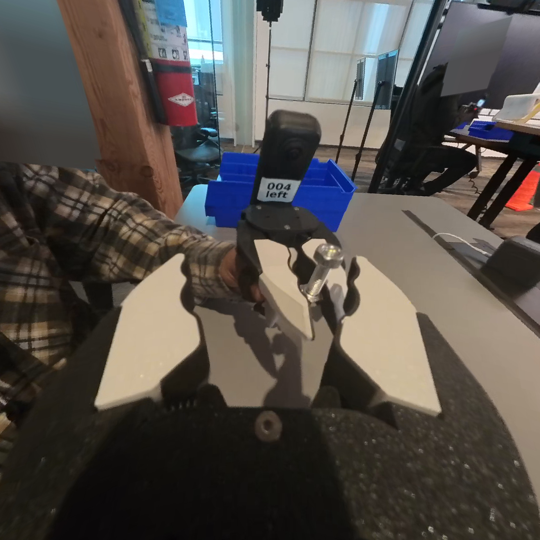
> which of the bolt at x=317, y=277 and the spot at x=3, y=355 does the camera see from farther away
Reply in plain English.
The farther one is the spot at x=3, y=355.
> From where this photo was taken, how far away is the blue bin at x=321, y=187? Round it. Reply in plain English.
Roughly 0.42 m from the viewpoint.
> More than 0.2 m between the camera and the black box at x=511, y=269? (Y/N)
Y
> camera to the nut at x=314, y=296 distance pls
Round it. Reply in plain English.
Roughly 0.16 m.
